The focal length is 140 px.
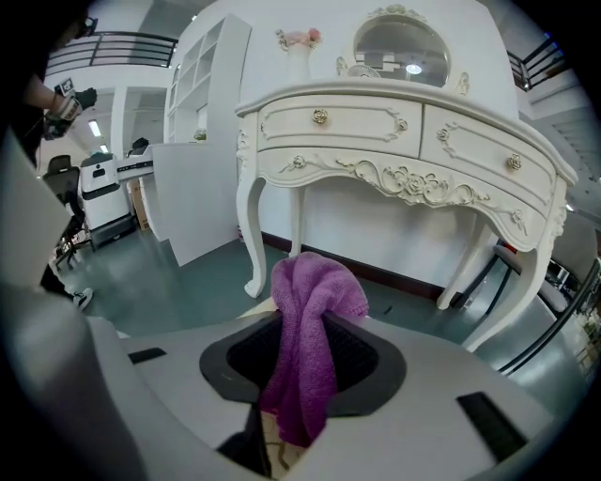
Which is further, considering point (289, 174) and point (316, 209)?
point (316, 209)

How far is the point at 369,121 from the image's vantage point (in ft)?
0.707

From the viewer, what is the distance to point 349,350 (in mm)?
74

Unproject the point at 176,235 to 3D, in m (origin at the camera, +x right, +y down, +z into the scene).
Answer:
(-0.802, -0.036, 0.721)

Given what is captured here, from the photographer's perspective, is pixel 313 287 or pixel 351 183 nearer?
pixel 313 287

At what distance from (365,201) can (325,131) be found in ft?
1.595

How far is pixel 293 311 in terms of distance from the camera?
0.332 feet

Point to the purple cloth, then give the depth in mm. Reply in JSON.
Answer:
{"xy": [314, 282], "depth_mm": 116}

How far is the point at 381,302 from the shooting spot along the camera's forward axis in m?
0.661

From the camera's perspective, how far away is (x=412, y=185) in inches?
8.76

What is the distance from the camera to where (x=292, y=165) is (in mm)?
307

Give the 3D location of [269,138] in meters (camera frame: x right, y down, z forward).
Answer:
(-0.081, -0.255, 0.303)

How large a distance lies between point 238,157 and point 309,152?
252 millimetres

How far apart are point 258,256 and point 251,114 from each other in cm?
49.6

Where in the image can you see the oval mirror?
(401,42)

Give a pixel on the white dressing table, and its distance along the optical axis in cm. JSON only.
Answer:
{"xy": [403, 141], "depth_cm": 20.5}

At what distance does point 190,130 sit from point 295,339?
1.851 m

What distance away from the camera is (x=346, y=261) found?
0.827 meters

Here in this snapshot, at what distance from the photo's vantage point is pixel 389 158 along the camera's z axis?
230mm

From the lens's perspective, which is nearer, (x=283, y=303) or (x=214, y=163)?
(x=283, y=303)
